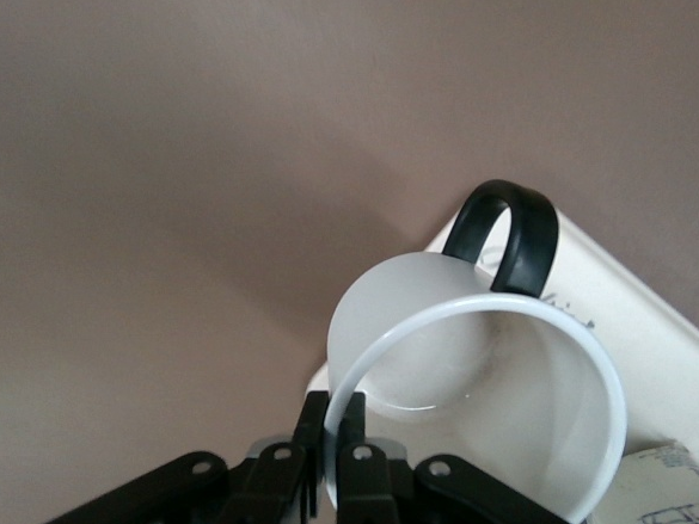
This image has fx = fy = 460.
the cup seen at 478,388 observed depth ... 20.0 cm
pixel 563,368 observed depth ... 16.0 cm
pixel 256,307 observed depth ... 32.5 cm
pixel 75,371 observed depth ... 35.6 cm
pixel 281,240 observed depth ... 31.6 cm
